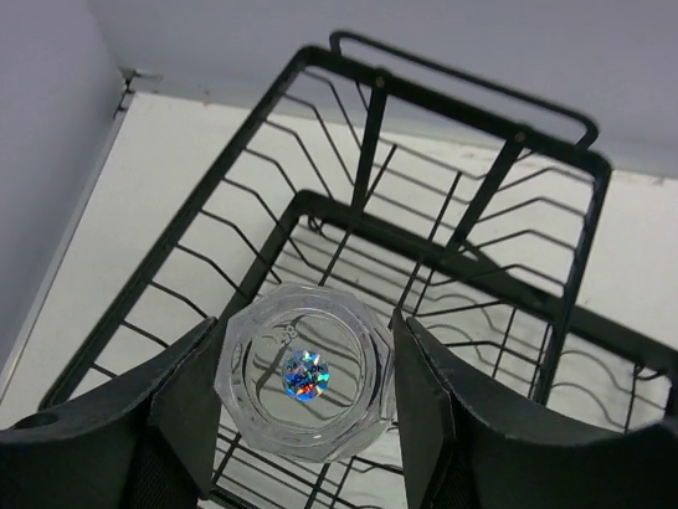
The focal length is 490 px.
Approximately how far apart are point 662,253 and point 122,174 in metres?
0.618

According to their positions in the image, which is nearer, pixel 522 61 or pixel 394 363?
pixel 394 363

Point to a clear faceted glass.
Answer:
(306, 381)

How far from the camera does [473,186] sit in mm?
570

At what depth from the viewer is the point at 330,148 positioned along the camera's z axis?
22.95 inches

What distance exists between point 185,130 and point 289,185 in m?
0.159

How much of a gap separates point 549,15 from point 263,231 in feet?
1.171

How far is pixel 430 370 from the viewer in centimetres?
10.6

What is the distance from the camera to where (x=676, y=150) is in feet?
1.964

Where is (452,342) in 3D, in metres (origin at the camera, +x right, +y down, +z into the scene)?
(0.109, 0.084, 0.461)

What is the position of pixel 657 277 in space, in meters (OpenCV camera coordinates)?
(0.351, 0.025, 0.530)

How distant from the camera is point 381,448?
41.3cm

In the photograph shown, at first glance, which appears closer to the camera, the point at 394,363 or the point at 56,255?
the point at 394,363

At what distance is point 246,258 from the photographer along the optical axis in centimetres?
51.5

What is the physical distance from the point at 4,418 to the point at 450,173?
1.716 ft

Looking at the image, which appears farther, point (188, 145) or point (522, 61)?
point (188, 145)

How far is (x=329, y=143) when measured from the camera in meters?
0.585

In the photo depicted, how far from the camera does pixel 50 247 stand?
508mm
